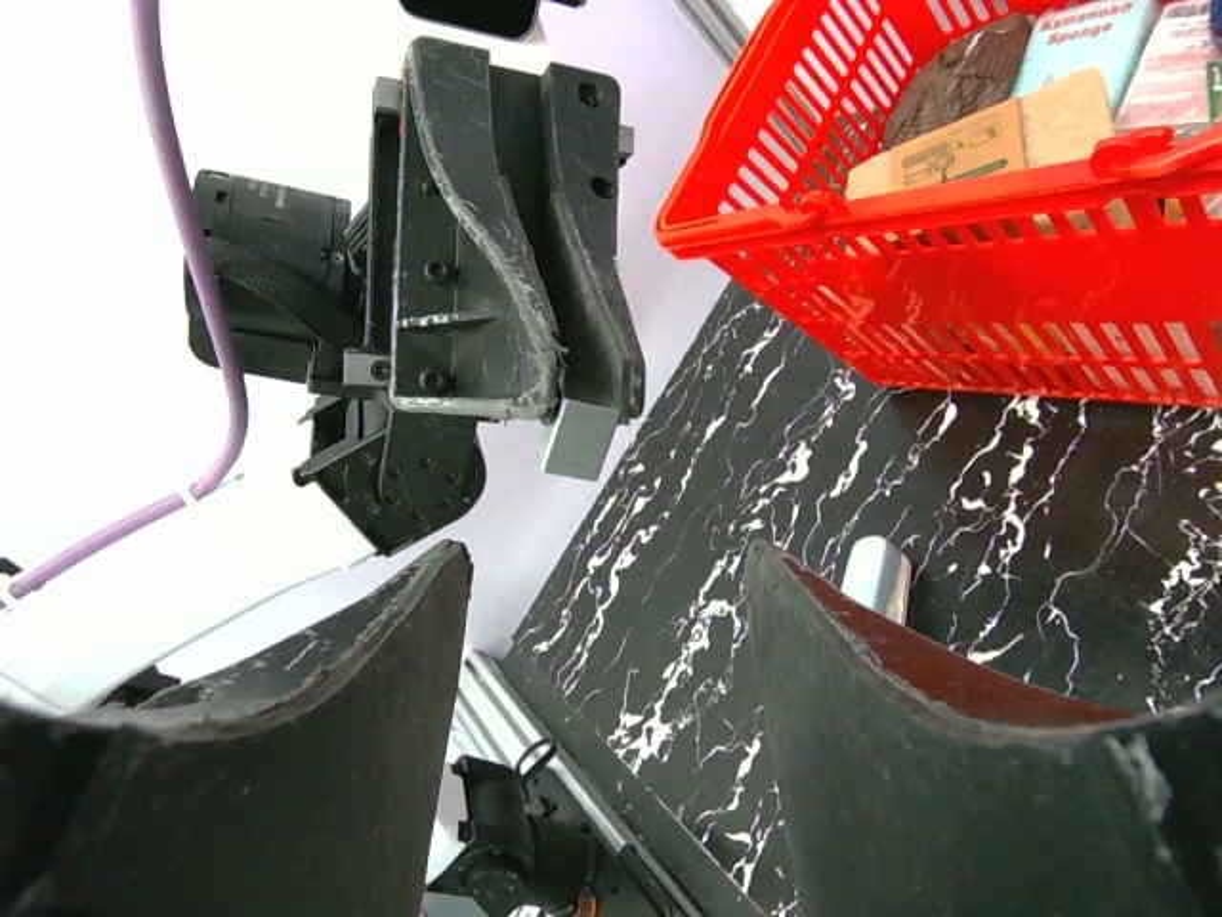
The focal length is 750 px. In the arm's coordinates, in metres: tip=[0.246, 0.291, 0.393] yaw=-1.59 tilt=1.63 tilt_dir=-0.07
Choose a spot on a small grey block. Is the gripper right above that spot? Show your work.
Small grey block: at (579, 444)
Going straight down, the gripper lands: below the image
Gap right in the image ≈ 0.005 m
Gap up in the image ≈ 0.020 m
Image right, in the arm's axes = (cos(yaw), sin(yaw)) = (cos(-1.59), sin(-1.59)) = (-0.019, -1.000)
Image up, in the arm's axes = (-sin(yaw), cos(yaw)) = (1.000, -0.019)
Move = gap right * image right + gap up * image up = 0.005 * (-0.019, -1.000) + 0.020 * (1.000, -0.019) = (0.020, -0.005) m
Target = tip + move = (0.246, 0.291) + (0.020, -0.005) = (0.266, 0.286) m
Length of the move = sqrt(0.020^2 + (-0.005)^2) = 0.021 m
Lined up (within 0.02 m)? 0.021 >= 0.02, so no
